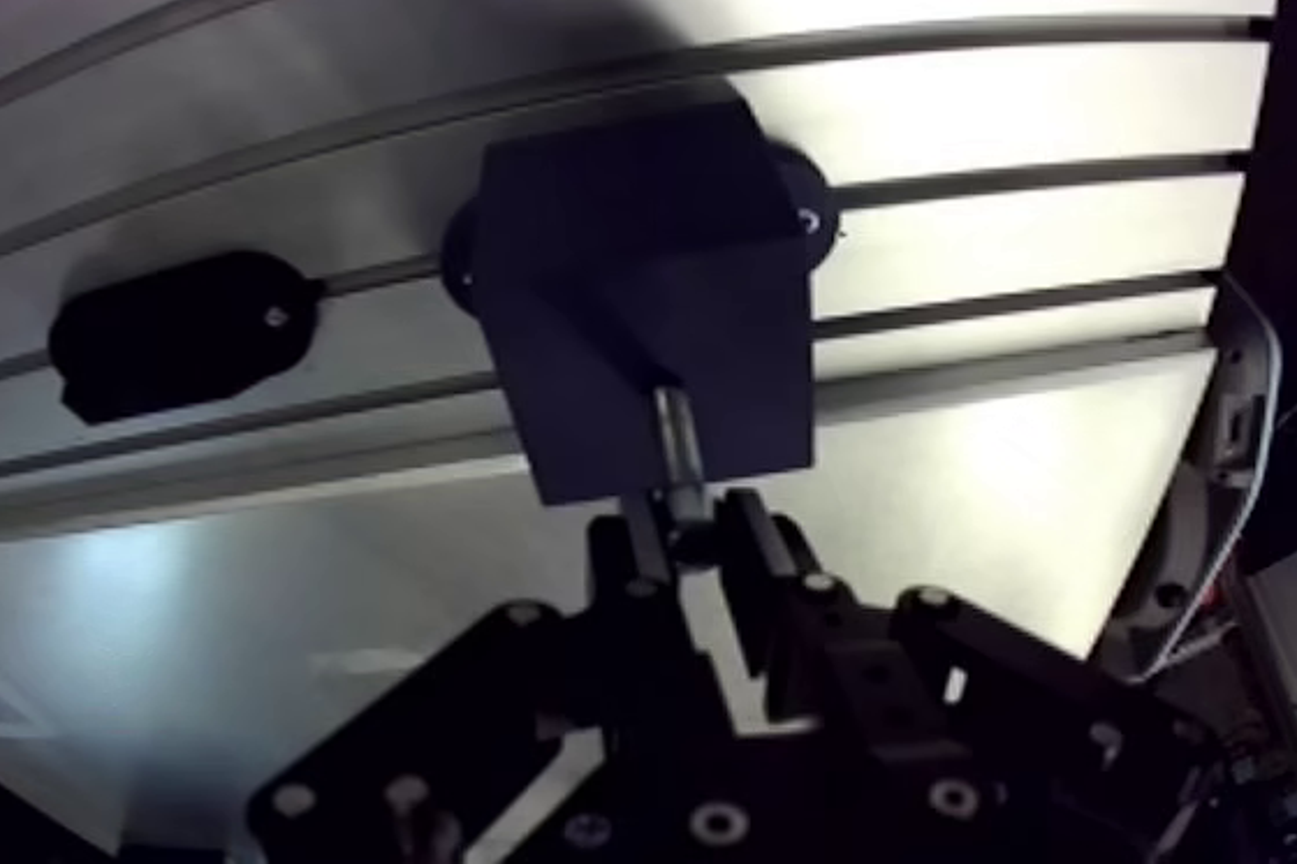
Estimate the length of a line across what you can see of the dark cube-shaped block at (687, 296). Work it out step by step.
True span ≈ 7.4 cm
Endpoints: (482, 328), (810, 277)
Span in the image = √((810 − 482)² + (328 − 277)²) = 332 px
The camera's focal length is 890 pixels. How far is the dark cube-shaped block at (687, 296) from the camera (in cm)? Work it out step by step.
Distance from the camera = focal length × true span / span in the image = 890 × 7.4 / 332 = 19.8 cm
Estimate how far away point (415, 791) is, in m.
0.10
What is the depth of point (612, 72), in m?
0.23
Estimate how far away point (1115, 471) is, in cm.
31.2
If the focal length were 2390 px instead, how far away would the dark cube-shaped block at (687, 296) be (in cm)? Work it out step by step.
Distance from the camera = focal length × true span / span in the image = 2390 × 7.4 / 332 = 53.3 cm
